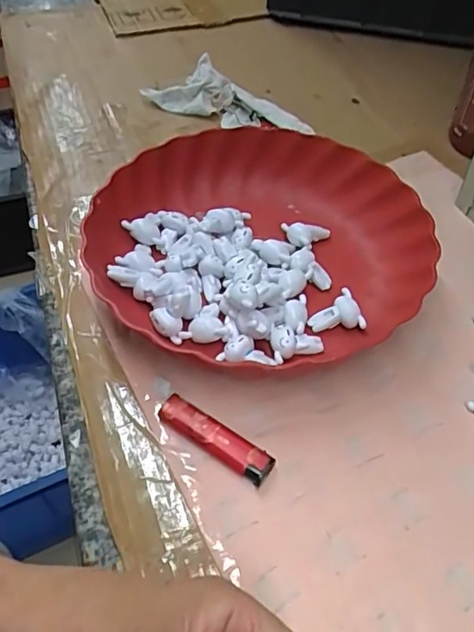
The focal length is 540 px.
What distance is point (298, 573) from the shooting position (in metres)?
0.28

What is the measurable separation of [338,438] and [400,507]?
52 millimetres

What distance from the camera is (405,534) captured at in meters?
0.29

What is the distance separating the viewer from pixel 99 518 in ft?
1.00

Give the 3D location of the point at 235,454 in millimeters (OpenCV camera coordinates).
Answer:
(-1, 80, 310)

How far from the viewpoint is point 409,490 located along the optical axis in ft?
1.02

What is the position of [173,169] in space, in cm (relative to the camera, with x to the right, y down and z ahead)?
(-5.5, -12.6, 45.9)

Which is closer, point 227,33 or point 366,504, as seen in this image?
point 366,504

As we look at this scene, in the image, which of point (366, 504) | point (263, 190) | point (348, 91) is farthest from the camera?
point (348, 91)

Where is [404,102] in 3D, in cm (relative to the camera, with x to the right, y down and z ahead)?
(19.4, -24.9, 61.9)

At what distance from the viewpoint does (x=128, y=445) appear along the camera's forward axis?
322mm

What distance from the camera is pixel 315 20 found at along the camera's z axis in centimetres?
75.7

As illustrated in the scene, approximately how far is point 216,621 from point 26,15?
2.729 ft

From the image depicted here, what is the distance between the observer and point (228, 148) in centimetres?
47.2

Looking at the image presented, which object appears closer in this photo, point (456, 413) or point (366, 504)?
point (366, 504)

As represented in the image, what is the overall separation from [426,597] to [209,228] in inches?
10.95

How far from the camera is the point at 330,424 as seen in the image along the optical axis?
0.34m

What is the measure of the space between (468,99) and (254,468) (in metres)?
0.42

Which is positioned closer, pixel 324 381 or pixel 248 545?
pixel 248 545

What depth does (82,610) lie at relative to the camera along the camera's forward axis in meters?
0.20

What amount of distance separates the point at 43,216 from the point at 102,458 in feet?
0.76

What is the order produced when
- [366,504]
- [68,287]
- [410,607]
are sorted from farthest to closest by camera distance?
[68,287], [366,504], [410,607]

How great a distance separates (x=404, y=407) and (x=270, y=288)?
118 mm
